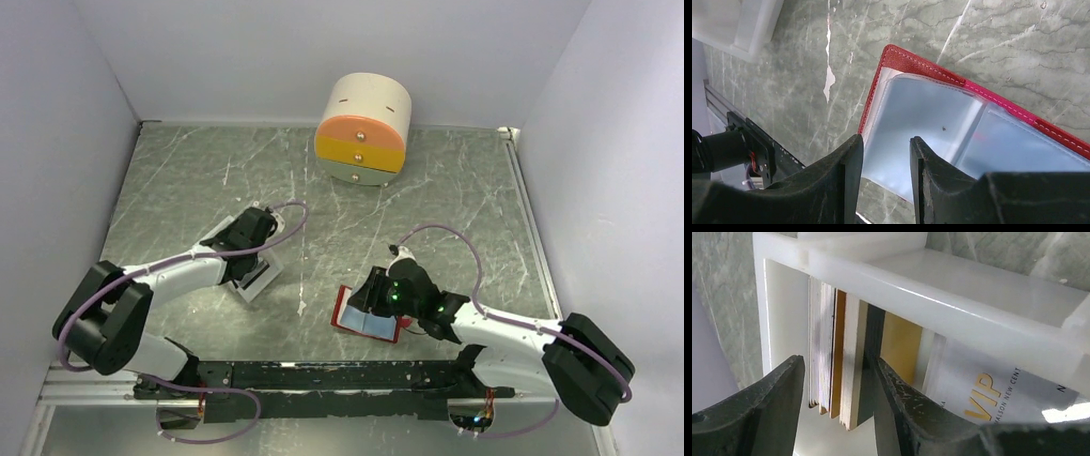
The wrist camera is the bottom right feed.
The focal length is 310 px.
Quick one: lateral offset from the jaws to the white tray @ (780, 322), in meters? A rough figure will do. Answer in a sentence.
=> For the fingers to line up with the white tray @ (780, 322), the hand should shift 0.03 m to the left.
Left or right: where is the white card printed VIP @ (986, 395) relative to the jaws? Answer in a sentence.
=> Horizontally, the white card printed VIP @ (986, 395) is offset from the gripper to the right.
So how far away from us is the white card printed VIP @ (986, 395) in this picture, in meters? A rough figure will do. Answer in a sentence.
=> The white card printed VIP @ (986, 395) appears at a camera distance of 0.14 m.
